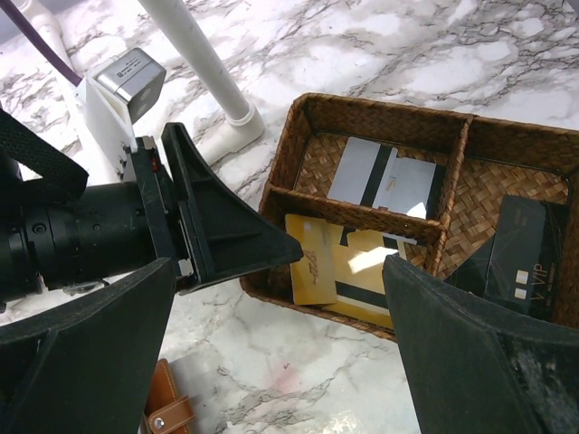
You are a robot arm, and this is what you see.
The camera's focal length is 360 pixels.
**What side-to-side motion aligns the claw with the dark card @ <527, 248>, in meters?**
0.222 m to the right

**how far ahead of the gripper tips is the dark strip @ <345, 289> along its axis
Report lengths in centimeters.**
9.0 cm

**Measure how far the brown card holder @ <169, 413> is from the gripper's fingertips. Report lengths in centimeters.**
25.5 cm

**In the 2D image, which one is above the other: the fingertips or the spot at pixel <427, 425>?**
the fingertips

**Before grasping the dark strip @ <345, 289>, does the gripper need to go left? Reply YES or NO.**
NO

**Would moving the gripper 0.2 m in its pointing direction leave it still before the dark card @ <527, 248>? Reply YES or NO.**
NO

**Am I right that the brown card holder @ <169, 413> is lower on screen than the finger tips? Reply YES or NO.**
YES

